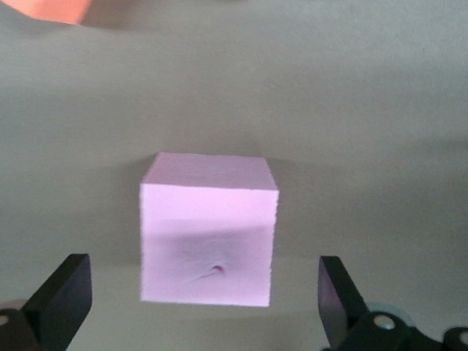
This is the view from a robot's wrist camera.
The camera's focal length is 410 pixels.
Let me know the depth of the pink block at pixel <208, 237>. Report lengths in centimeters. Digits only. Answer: 18.6
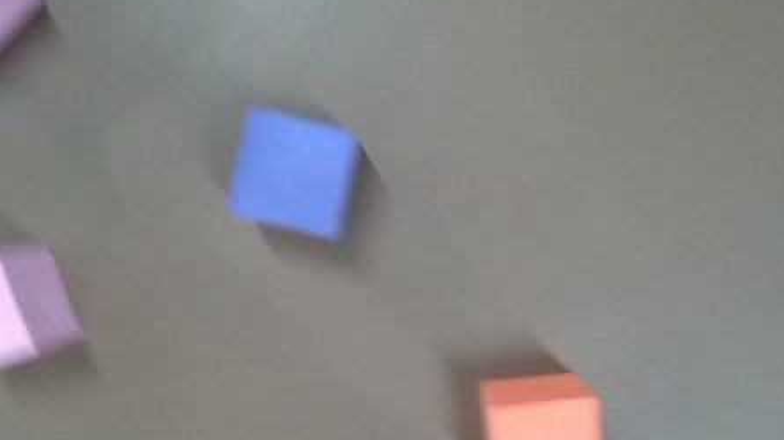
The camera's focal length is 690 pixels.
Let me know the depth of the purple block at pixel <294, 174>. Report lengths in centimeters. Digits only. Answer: 38.1
